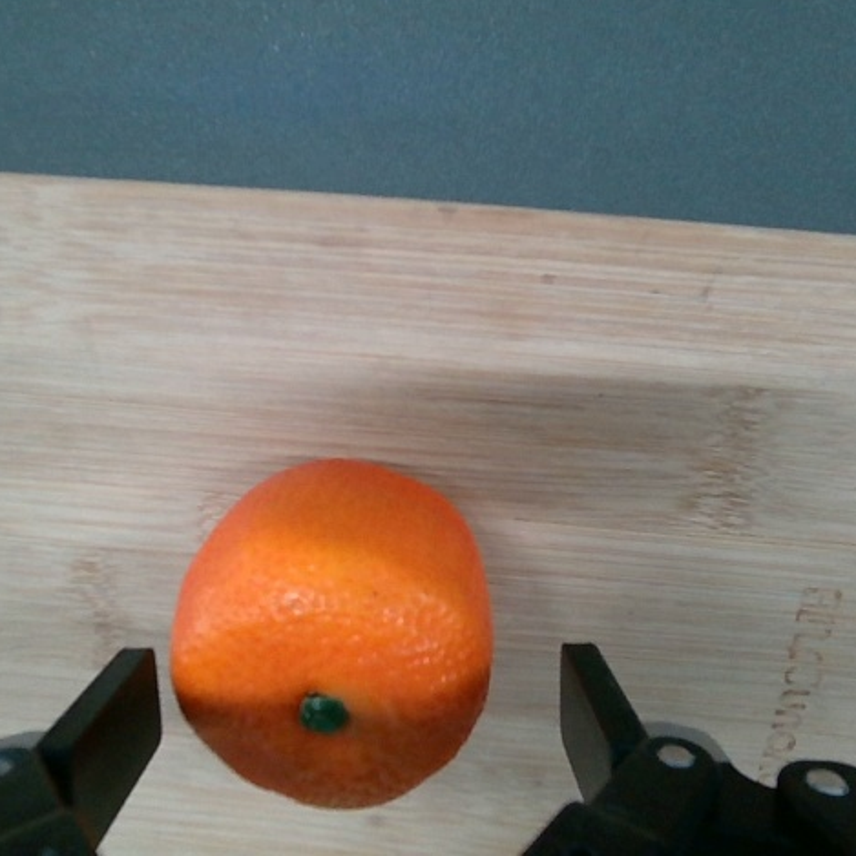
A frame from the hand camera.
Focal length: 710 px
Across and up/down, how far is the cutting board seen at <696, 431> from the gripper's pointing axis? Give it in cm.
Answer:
Right 7.9 cm / up 6.0 cm
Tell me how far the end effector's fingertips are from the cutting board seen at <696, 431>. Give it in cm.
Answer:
About 9.9 cm
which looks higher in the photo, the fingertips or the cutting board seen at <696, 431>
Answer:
The cutting board seen at <696, 431>
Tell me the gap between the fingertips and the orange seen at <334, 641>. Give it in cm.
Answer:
About 4.6 cm
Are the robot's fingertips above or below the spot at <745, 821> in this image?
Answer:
Above
